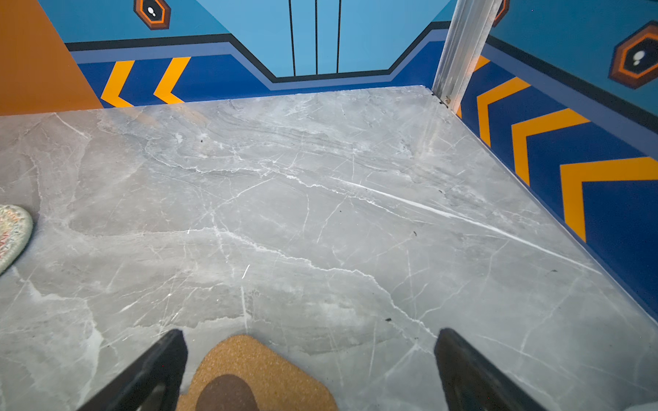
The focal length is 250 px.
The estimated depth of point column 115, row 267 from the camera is 7 inches.
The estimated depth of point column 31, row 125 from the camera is 13 inches.
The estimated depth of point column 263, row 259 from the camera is 8 inches.
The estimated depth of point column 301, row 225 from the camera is 9 inches.
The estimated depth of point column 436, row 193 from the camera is 10 inches.
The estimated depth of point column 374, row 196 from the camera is 10 inches.
